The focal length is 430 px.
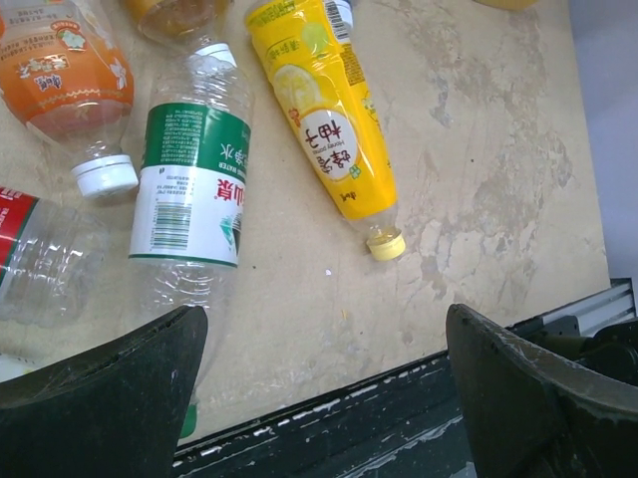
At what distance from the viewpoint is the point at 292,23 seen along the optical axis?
0.293 m

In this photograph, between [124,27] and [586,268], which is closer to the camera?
[124,27]

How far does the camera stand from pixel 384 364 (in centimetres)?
38.4

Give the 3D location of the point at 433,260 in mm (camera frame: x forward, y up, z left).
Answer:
(433, -22, -117)

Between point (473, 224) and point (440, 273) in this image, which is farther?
point (473, 224)

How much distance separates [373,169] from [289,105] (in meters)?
0.079

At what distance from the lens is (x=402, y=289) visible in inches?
15.98

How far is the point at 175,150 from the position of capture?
249 mm

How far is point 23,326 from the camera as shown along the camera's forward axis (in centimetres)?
24.8

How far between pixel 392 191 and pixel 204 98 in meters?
0.159

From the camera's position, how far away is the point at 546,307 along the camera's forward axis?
53.8 centimetres

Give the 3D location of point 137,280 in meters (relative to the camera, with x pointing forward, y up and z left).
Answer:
(0.256, -0.024, 0.105)

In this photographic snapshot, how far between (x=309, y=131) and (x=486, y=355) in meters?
0.245

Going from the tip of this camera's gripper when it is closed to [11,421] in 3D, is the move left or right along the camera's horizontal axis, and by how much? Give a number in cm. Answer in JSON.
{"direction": "left", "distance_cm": 4.7}

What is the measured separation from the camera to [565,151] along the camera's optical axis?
0.607 m

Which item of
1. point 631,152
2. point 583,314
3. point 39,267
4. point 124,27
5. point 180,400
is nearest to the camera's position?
point 180,400

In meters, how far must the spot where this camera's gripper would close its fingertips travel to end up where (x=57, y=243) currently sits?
0.142

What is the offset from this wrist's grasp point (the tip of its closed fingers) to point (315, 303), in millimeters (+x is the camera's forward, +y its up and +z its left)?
(205, -27, 4)

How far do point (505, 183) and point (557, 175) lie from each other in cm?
13.1

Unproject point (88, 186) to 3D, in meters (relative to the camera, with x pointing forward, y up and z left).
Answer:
(0.237, 0.028, 0.123)

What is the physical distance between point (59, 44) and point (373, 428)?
34.6 cm

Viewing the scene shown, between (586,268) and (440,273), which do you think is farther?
(586,268)

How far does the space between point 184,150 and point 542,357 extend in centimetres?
21.5

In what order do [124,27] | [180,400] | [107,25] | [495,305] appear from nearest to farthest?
[180,400] < [107,25] < [124,27] < [495,305]

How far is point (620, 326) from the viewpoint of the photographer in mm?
398

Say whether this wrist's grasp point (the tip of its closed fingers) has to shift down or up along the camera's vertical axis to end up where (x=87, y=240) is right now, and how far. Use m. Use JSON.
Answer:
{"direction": "up", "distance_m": 0.025}

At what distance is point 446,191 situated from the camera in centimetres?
45.3
